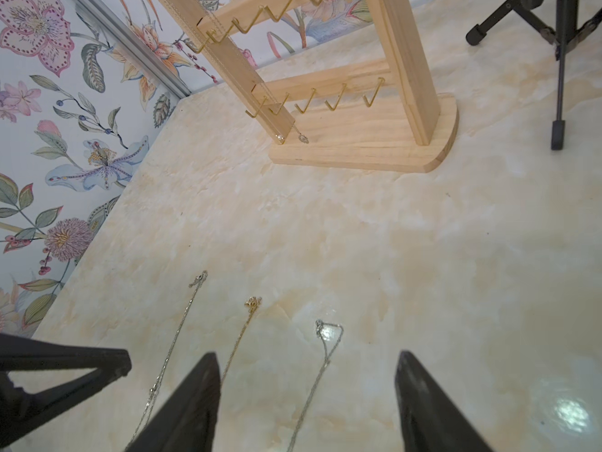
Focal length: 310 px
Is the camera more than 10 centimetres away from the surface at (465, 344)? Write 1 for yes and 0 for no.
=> 1
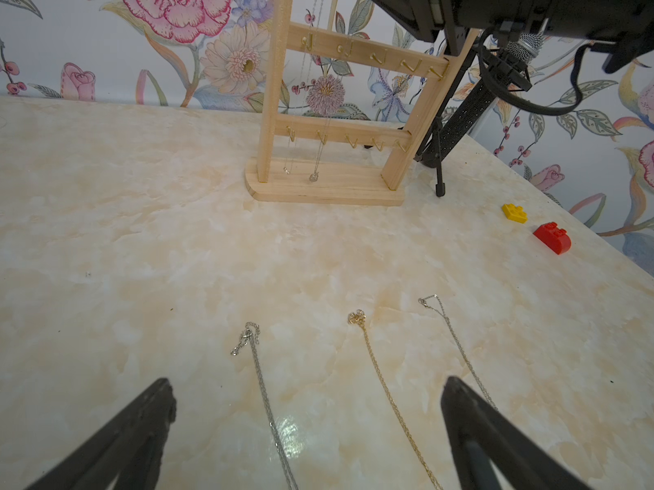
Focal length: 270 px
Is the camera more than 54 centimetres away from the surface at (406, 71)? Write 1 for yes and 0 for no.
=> 0
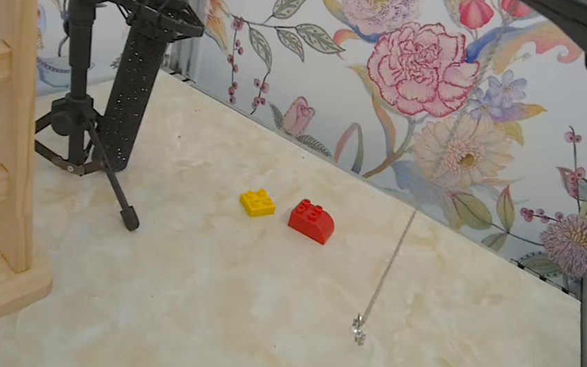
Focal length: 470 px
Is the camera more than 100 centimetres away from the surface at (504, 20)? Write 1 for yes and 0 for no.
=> 0
